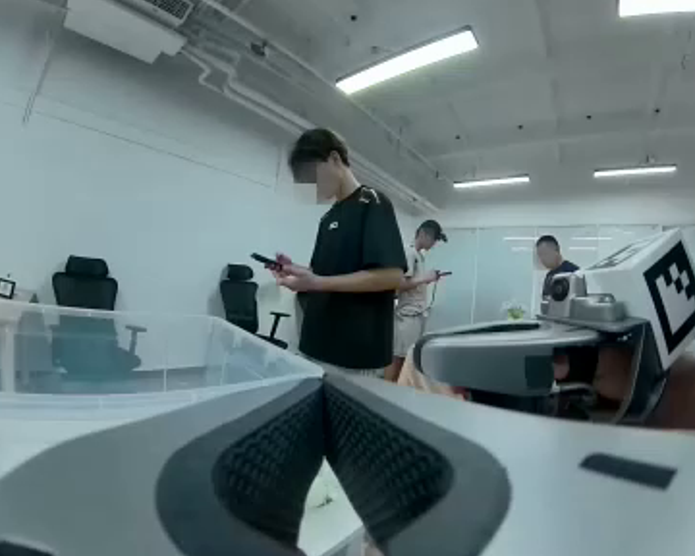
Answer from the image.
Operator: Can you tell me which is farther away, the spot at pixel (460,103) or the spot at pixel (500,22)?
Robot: spot at pixel (460,103)
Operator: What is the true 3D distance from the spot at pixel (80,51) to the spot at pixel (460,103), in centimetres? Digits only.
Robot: 450
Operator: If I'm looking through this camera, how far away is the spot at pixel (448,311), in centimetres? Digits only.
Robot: 563
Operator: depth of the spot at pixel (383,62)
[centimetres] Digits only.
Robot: 184
